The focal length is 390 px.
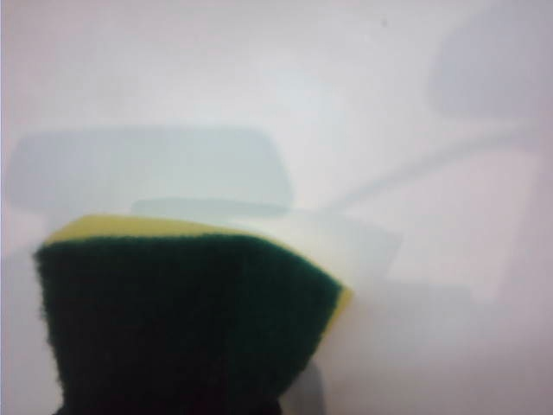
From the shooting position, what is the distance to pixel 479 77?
102mm

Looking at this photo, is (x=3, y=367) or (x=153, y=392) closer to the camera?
(x=153, y=392)

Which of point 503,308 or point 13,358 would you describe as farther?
point 13,358

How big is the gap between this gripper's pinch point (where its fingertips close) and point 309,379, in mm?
21

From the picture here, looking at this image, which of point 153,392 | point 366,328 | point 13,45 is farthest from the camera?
point 13,45

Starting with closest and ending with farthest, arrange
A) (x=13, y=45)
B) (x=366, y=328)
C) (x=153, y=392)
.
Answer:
(x=153, y=392)
(x=366, y=328)
(x=13, y=45)

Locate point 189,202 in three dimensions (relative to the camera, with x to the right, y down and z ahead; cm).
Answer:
(-2.7, -0.1, 11.6)

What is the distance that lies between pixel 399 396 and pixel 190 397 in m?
0.054

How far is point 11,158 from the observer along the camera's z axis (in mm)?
127

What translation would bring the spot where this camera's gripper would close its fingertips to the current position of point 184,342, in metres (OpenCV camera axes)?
(-0.012, -0.008, -0.011)

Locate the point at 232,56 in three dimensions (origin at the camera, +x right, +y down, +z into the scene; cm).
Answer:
(-1.4, -4.3, 11.5)

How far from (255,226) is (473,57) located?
0.073m

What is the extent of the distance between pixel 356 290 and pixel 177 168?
6.2 centimetres

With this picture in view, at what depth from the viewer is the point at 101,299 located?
0.083m

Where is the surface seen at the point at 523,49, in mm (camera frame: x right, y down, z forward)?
(62, -40, 101)

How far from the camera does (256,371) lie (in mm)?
87

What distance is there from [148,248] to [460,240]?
0.255 ft

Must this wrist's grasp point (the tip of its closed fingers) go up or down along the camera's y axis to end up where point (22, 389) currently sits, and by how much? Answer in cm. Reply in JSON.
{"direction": "down", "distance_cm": 2.1}

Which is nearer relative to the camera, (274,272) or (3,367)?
(274,272)

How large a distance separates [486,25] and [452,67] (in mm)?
14

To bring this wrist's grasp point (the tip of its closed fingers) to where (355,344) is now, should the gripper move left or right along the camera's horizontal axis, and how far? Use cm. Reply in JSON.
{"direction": "right", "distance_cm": 2.9}

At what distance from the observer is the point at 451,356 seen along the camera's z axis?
0.334 feet

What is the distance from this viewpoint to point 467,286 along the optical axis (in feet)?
0.333

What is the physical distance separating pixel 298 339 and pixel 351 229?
3.2cm

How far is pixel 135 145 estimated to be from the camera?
119 millimetres

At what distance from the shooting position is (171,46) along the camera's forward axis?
0.118m

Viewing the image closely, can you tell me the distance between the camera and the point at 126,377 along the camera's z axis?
0.276 ft
